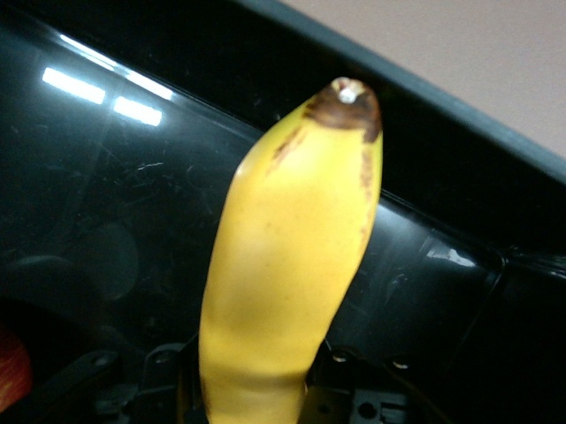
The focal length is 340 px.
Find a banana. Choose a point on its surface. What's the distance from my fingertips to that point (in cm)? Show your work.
Where the fingertips would meet: at (264, 345), depth ≈ 16.4 cm
Banana: at (292, 265), depth ≈ 9.1 cm
Ahead = object depth − fingertip depth = 9.1 − 16.4 = -7.3 cm
Right of the fingertips ≈ 1.2 cm
Down from the fingertips ≈ -4.9 cm
Total distance = √(ahead² + right² + down²) = √((-7.3)² + 1.2² + (-4.9)²) = 8.9 cm
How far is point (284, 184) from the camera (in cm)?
8.3
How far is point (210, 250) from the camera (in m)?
0.17
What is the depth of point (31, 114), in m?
0.15
